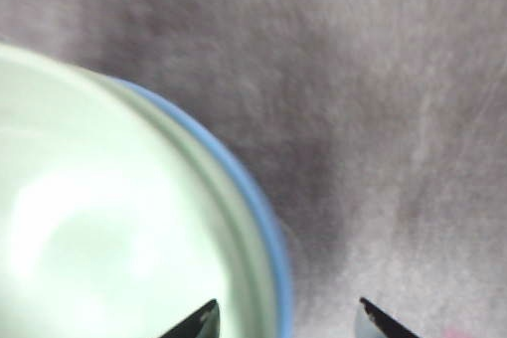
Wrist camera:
Relative to the camera, the top green bowl at 83,236 sits at a depth of 17.1 cm.
The lateral move that lines the hand up with the top green bowl at 83,236 is 7.8 cm to the left.
